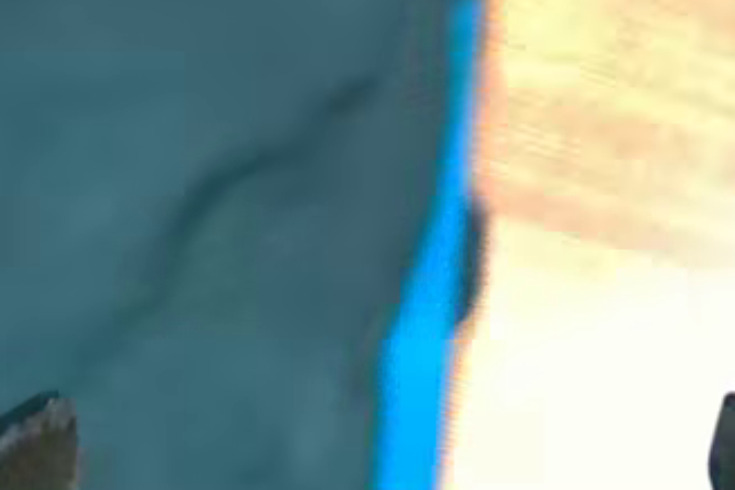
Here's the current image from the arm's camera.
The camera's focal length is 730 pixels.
The left/right displacement of the dark fabric @ <66, 102> relative to the tool tip is 8.5 centimeters to the left.
From the hand camera's perspective, the dark fabric @ <66, 102> is offset from the gripper centerline by 0.6 centimeters up.
In this image, the depth of the dark fabric @ <66, 102> is roughly 18.5 centimeters.
